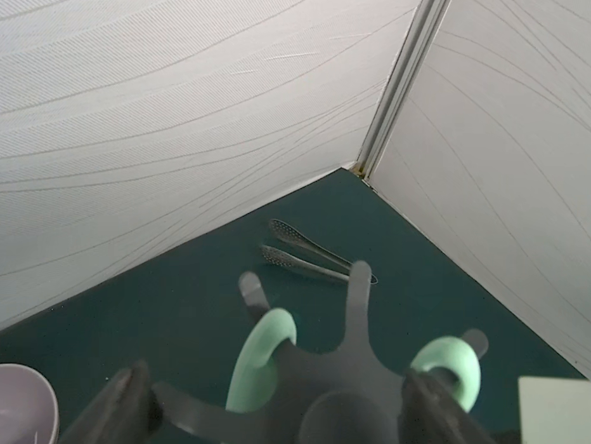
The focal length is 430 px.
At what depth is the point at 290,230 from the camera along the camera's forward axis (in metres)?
0.662

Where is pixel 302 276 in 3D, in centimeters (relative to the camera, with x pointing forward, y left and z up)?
(64.0, -0.7, -7.0)

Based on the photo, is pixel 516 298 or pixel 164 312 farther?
pixel 516 298

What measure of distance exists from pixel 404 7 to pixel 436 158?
0.251 metres

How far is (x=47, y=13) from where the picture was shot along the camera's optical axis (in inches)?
12.07

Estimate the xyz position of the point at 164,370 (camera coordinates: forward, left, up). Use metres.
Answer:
(0.512, 0.153, -0.156)

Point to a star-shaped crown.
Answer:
[335, 383]

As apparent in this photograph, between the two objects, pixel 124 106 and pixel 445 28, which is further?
pixel 445 28

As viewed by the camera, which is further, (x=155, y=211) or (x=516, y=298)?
(x=516, y=298)

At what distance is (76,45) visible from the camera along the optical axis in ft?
1.111

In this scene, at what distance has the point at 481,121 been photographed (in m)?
0.669

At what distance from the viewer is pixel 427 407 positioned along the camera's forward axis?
0.085 m

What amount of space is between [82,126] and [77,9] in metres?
0.111

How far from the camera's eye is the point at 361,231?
2.392ft

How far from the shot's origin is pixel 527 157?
2.106 feet

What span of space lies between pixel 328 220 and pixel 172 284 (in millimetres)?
276

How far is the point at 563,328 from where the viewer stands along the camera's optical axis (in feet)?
2.300

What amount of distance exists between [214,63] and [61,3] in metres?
0.171
